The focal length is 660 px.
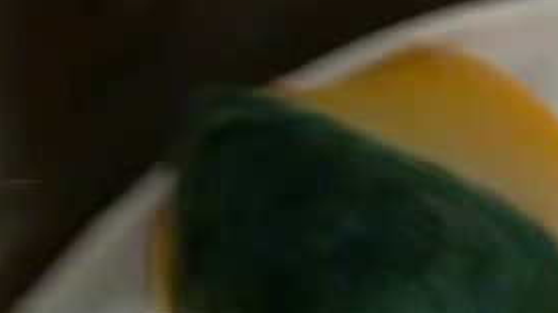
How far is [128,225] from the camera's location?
0.295 ft

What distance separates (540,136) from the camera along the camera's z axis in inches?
4.35

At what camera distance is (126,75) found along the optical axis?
3.40 inches

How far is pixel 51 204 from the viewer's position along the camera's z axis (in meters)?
0.09

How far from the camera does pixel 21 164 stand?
85 millimetres

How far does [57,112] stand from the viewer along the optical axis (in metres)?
0.08

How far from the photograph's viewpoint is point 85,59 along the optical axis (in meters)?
0.08

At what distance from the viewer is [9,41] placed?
0.263ft

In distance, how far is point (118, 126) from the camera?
0.287ft

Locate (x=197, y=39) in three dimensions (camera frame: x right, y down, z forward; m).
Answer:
(-0.011, -0.016, 0.088)
